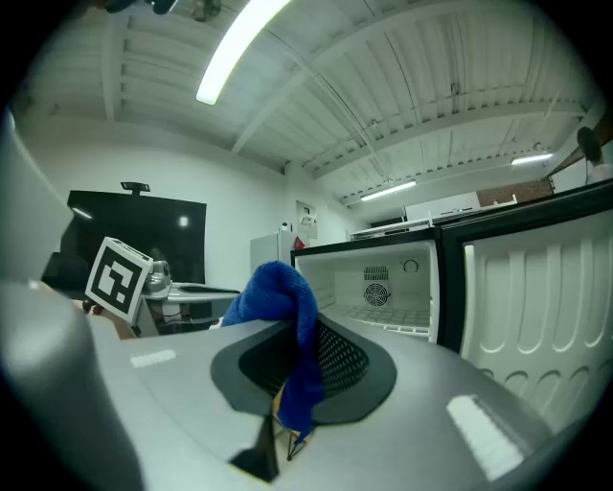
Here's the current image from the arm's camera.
Between the surface at column 264, row 190 and the surface at column 281, row 202, what's the distance? Report lengths in metres. Close to 0.33 m.
Between the surface at column 229, row 169 and the surface at column 295, row 199, what's the distance? Report lengths in metres. Close to 1.09 m.
Between the surface at column 283, row 160 and the surface at column 219, row 241, what's the distance? Report lengths in metres. Close to 1.76 m.
More than 3 m between the camera and the surface at column 264, row 190? Answer yes or no. no
I need to know which is nearer the camera, the surface at column 229, row 169 or the surface at column 295, row 199. The surface at column 229, row 169 is closest.
Tell me if the surface at column 283, row 160 is farther away than the surface at column 219, row 241. Answer yes or no. yes
Checking: how far is the surface at column 281, row 202 from my camera right now? Report lengths in metres. The surface at column 281, row 202 sits about 2.29 m away.
Looking at this photo, what's the depth of the surface at column 337, row 172? Report lengths in metres. About 2.78 m.
